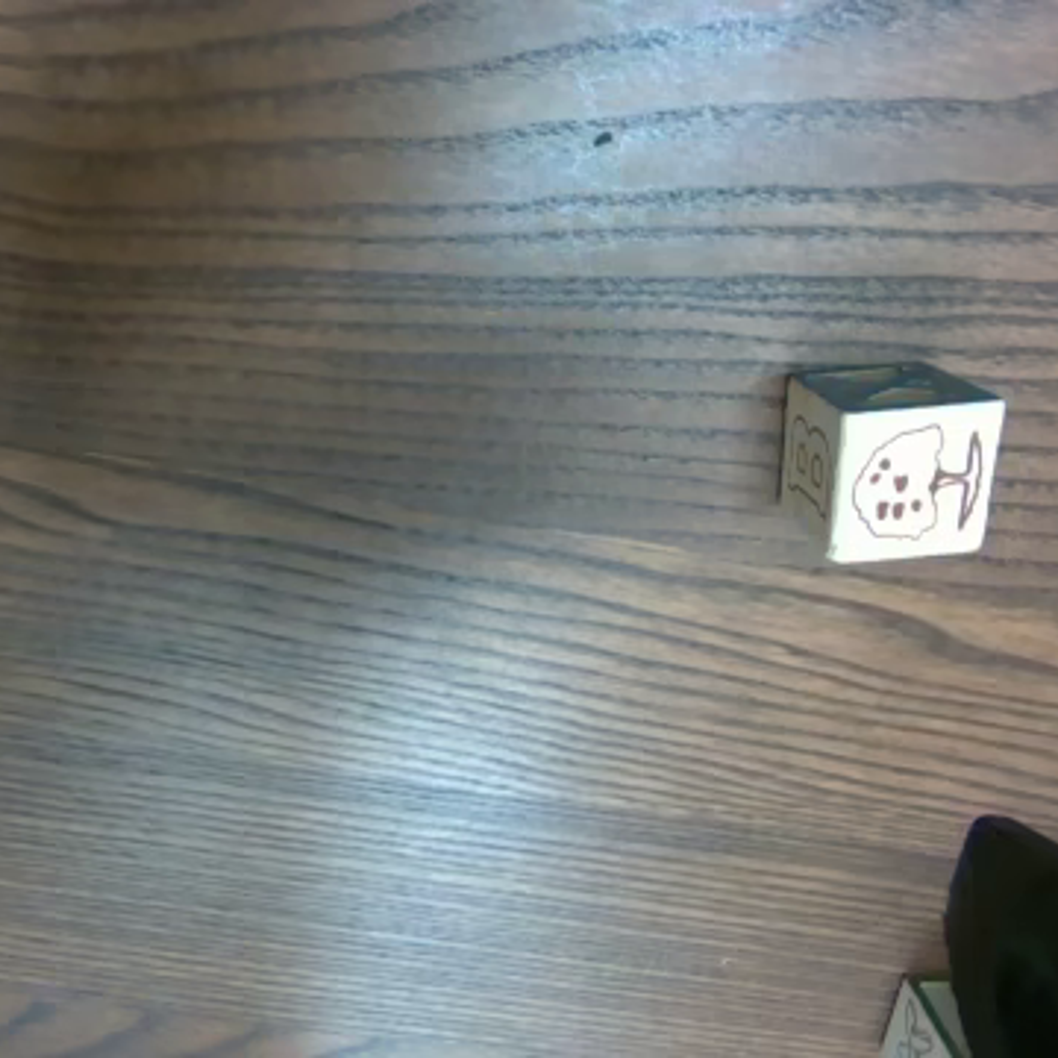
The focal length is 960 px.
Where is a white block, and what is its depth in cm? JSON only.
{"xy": [891, 427], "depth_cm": 17.3}
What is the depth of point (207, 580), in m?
0.214
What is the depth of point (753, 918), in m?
0.259
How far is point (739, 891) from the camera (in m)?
0.255
